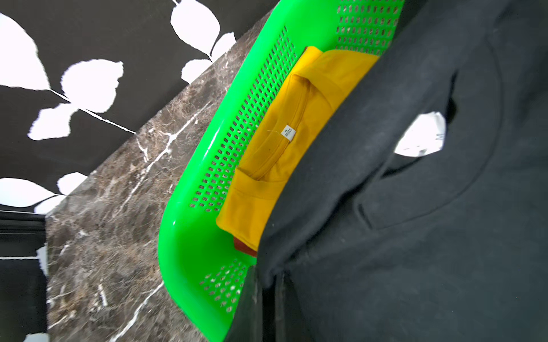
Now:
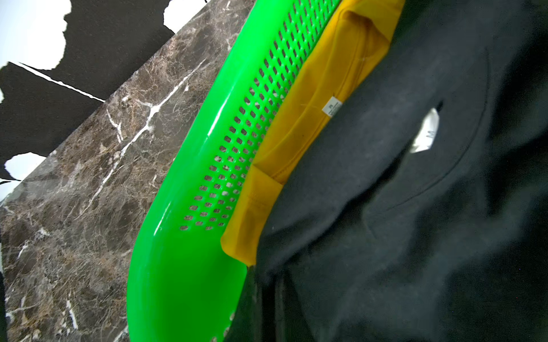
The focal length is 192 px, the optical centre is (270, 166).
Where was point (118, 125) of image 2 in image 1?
[145, 149]
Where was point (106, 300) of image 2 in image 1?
[130, 281]
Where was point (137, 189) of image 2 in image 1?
[157, 195]
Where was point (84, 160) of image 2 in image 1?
[117, 176]
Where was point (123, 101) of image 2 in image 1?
[149, 132]
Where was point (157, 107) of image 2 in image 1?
[175, 135]
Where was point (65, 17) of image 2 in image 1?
[118, 79]
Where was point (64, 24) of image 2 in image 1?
[116, 83]
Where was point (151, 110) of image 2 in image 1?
[170, 138]
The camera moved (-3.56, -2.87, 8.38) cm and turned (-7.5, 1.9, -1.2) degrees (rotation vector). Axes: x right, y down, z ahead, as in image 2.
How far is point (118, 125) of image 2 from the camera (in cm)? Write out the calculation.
Same point in image 1: (145, 149)
Lens distortion: small
With the camera's turn undone = (145, 149) rotated by (7.5, -1.9, 1.2) degrees = (134, 120)
Shift in x = 134 - 118 = 16 px
Pixels from centre = 134 - 270 = -136 px
Depth = (focal length · move right - pixels from centre · move ahead) / shift = (192 · (-3.56) - (-136) · 8.38) / 16 = (-683.52 - (-1139.68)) / 16 = 456.16 / 16 = 28.5 cm
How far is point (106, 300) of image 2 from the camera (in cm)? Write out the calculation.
Same point in image 1: (130, 281)
Lens distortion: small, but non-square pixels can throw off triangulation
Depth ≈ 23.9 cm
